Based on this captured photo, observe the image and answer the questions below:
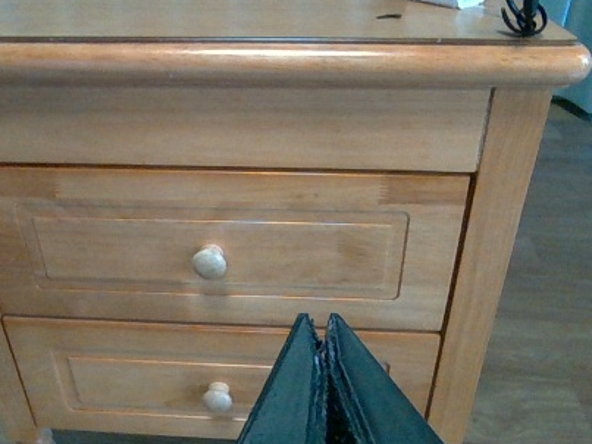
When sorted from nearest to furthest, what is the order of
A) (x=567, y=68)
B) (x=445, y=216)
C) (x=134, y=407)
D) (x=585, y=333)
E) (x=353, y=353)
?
1. (x=353, y=353)
2. (x=567, y=68)
3. (x=445, y=216)
4. (x=134, y=407)
5. (x=585, y=333)

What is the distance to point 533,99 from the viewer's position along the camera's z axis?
373 millimetres

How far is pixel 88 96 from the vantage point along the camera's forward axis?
377mm

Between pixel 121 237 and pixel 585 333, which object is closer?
pixel 121 237

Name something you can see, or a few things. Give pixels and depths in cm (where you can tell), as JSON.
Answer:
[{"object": "drawer", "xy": [213, 250], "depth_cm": 43.4}, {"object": "nightstand", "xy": [213, 19]}]

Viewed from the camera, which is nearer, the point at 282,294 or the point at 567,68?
the point at 567,68

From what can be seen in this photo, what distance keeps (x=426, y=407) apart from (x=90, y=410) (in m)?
0.316

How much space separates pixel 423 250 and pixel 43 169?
0.936 ft

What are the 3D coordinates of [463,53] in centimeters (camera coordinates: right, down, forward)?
(9.9, -10.0, 34.8)

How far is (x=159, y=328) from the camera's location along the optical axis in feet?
1.615

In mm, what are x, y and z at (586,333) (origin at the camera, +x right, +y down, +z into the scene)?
(417, 159, 873)

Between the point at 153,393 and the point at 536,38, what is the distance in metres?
0.427

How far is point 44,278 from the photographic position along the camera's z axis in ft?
1.530

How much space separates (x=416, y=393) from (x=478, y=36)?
31.6 centimetres

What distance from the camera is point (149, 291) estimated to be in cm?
47.1

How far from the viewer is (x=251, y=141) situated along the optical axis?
15.49 inches

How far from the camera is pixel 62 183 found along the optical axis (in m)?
0.416

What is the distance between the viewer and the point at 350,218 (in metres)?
0.428
